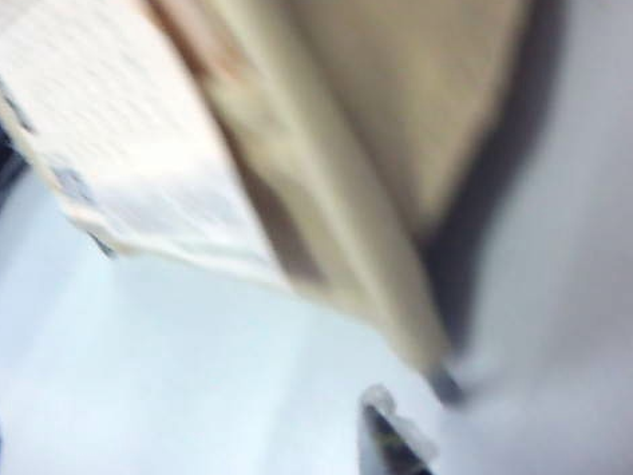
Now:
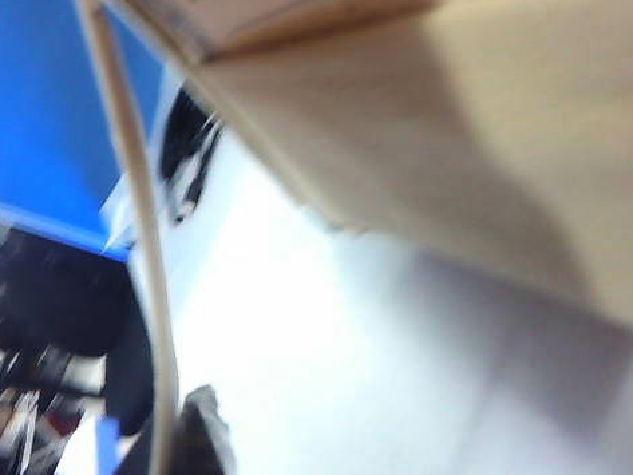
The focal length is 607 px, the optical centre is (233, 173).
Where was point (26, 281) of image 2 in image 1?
out of view
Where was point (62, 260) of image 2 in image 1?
out of view
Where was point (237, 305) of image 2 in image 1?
[15, 335]
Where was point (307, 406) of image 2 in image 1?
[76, 388]
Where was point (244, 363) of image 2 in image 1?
[18, 379]
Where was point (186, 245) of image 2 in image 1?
out of view
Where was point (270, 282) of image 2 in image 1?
[50, 306]
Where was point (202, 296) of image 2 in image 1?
out of view
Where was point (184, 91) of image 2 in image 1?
out of view
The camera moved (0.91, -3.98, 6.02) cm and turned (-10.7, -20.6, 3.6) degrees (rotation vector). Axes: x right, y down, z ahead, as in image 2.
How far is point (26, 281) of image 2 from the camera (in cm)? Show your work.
In image 1: out of view, so can't triangulate
Depth by eye: about 188.6 cm
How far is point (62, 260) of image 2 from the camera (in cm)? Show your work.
In image 1: out of view, so can't triangulate
Depth by eye: about 191.4 cm
